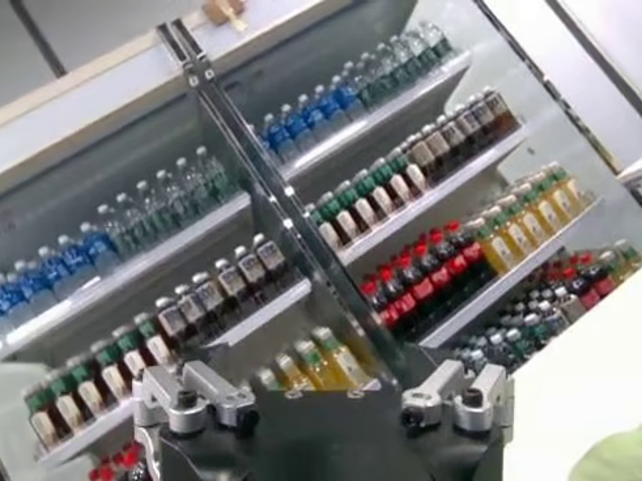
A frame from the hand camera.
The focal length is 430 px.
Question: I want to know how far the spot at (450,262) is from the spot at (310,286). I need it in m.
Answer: 0.462

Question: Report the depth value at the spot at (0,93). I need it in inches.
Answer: 75.0

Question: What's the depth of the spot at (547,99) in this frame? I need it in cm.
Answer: 151.5

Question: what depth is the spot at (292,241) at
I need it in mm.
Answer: 1264

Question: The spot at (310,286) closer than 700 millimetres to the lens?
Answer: no

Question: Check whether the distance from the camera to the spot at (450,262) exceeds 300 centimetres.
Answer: no

